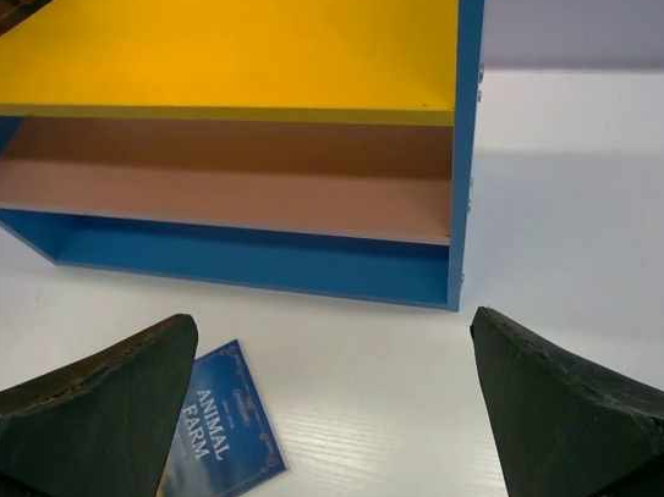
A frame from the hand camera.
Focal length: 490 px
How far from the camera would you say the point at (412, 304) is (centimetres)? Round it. I'd say 50 centimetres.
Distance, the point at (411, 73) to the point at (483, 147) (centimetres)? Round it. Around 33 centimetres.
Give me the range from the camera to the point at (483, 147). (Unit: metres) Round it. Looks like 0.59 metres.
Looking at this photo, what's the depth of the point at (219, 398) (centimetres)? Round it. The camera is 48 centimetres from the point at (219, 398).
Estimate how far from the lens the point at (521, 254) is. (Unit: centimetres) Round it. Looks like 50 centimetres.
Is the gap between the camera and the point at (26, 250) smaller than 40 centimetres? No.
